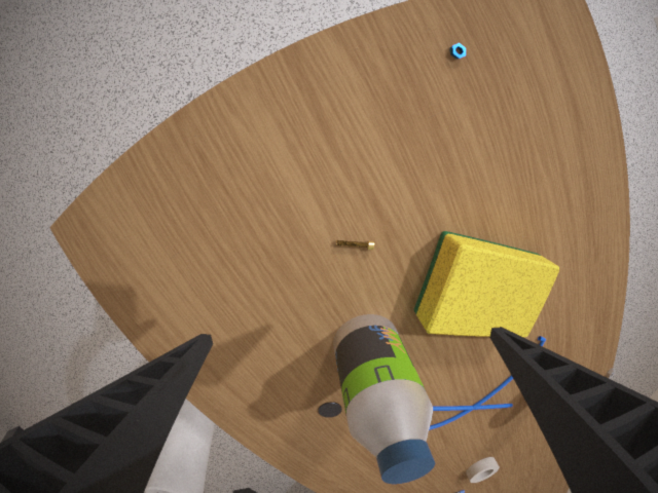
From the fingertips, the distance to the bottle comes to 0.08 m.
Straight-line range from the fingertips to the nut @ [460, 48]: 0.20 m.
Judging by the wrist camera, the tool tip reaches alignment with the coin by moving down.
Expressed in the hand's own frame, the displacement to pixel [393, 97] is 0.03 m to the right, 0.10 m up and 0.11 m forward.
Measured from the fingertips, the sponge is 0.14 m away.
